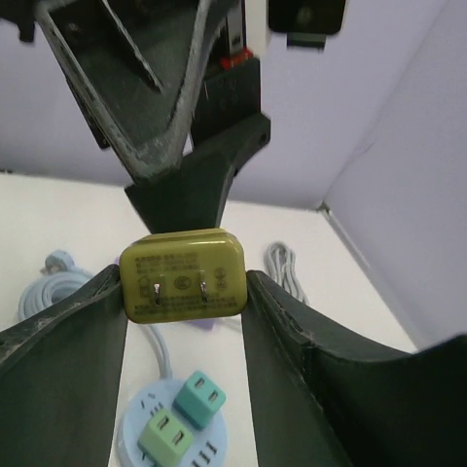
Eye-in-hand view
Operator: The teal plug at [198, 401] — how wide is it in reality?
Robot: 1.5 inches
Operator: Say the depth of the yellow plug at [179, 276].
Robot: 4.6 inches
